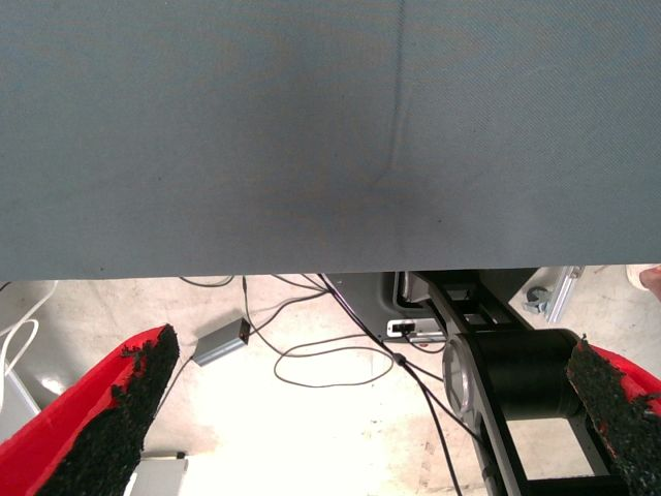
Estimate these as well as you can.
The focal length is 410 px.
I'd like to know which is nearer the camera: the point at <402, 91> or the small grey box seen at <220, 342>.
point at <402, 91>
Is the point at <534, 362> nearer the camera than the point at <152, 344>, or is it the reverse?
point at <152, 344>
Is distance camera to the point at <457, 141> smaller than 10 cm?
nope
